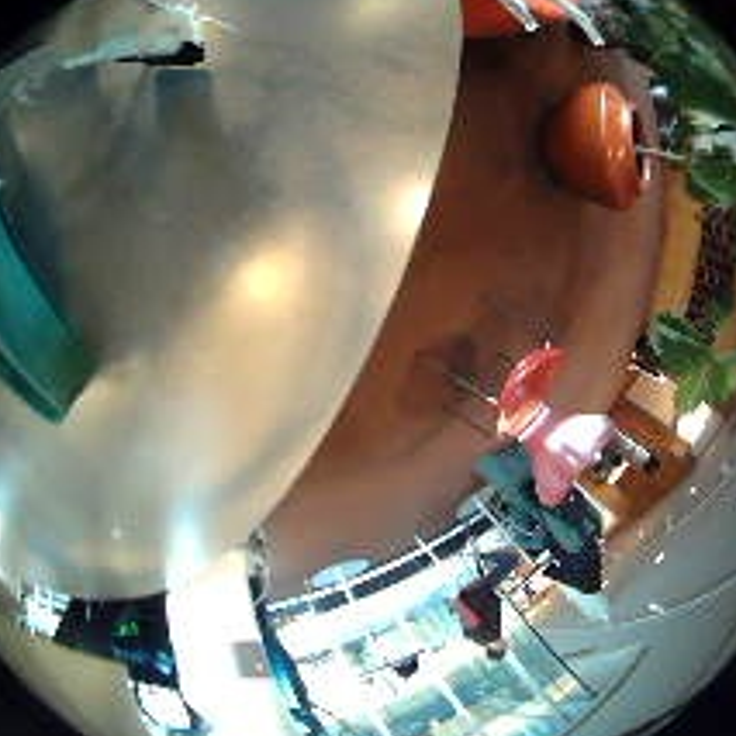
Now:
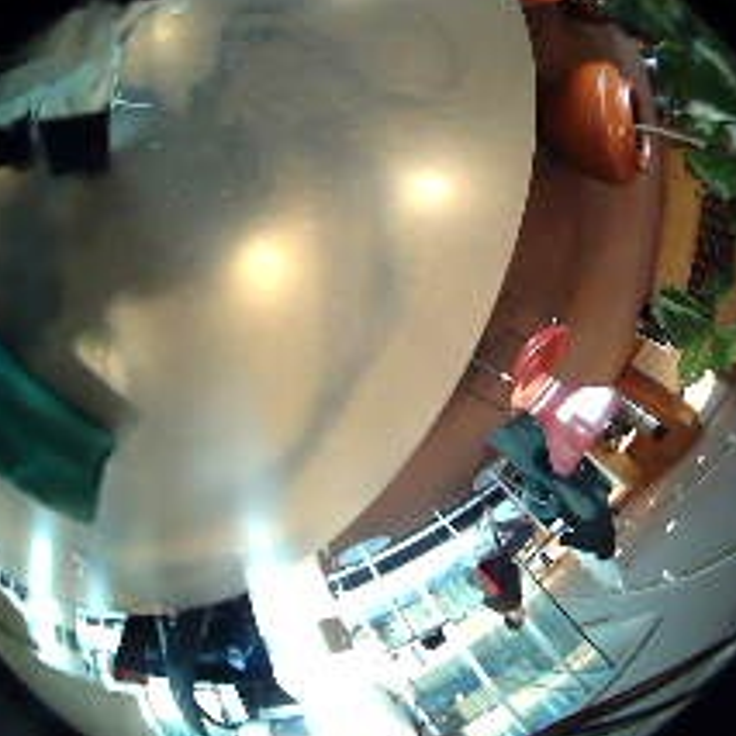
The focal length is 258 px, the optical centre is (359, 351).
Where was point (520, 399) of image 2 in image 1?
[507, 425]
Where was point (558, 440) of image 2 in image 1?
[545, 469]
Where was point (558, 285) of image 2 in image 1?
[552, 311]
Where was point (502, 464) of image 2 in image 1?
[488, 493]
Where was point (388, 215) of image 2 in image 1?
[209, 123]
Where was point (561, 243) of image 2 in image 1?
[557, 269]
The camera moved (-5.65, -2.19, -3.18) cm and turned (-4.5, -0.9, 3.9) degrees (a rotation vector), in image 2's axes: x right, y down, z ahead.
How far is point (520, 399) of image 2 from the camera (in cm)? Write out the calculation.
In image 1: (507, 425)
Lens distortion: too large to triangulate
Estimated depth: about 106.2 cm
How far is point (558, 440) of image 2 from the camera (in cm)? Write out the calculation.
In image 1: (545, 469)
Lens distortion: too large to triangulate
Estimated depth: about 95.8 cm
